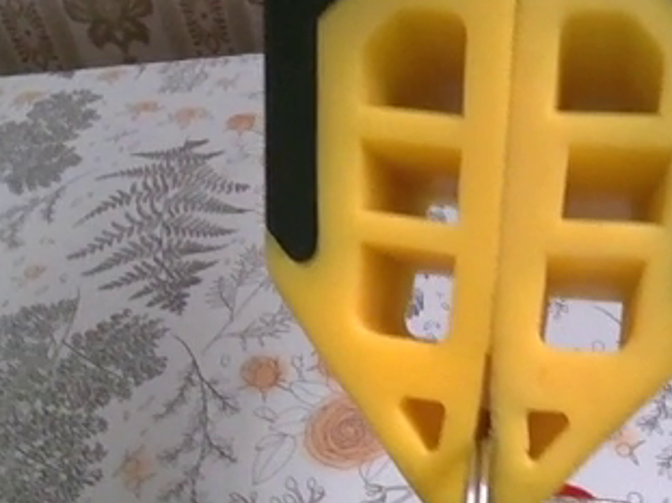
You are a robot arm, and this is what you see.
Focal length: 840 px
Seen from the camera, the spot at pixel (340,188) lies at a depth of 0.09 m.
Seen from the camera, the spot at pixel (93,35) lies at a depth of 0.71 m.
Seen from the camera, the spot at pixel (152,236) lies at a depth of 0.49 m.
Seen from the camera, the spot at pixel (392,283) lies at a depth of 0.10 m.
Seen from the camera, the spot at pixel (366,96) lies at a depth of 0.09 m.
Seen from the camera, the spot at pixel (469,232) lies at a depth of 0.09 m.
